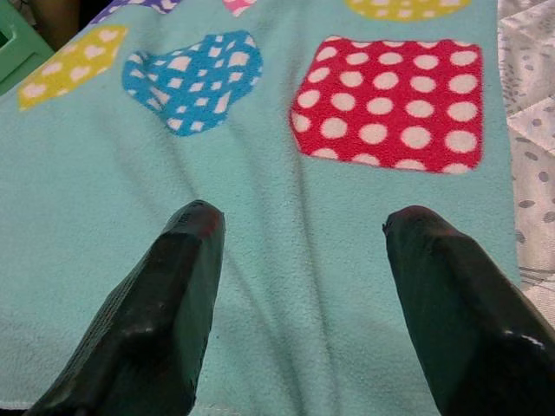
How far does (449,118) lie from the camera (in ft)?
0.832

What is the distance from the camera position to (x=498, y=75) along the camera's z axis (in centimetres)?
27.4

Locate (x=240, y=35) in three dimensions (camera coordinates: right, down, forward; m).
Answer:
(-0.038, -0.167, 0.349)

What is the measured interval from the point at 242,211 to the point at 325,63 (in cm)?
17.0

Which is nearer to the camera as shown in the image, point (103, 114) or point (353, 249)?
point (353, 249)

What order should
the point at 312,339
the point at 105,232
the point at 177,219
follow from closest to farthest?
the point at 177,219
the point at 312,339
the point at 105,232

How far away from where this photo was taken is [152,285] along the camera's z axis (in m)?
0.064

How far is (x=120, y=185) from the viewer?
9.88 inches

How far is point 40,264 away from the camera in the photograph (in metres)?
0.224

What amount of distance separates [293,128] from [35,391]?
23.1 centimetres

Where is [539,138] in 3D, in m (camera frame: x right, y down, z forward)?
(0.176, -0.045, 0.238)

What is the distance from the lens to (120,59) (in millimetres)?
341

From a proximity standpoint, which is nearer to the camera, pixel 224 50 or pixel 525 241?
pixel 525 241

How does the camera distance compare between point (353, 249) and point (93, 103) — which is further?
point (93, 103)

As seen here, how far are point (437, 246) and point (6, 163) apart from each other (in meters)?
0.330

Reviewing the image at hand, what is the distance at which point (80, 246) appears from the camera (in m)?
0.227

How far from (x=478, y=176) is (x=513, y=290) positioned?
183 millimetres

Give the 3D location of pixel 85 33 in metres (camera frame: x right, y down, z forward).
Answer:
(-0.210, -0.186, 0.382)

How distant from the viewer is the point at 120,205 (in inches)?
9.46

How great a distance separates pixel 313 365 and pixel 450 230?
9.9 cm

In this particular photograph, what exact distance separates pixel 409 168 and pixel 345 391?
0.145 m

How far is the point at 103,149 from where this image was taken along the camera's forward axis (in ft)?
0.900

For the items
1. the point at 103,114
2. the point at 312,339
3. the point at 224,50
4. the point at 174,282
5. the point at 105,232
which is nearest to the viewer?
the point at 174,282
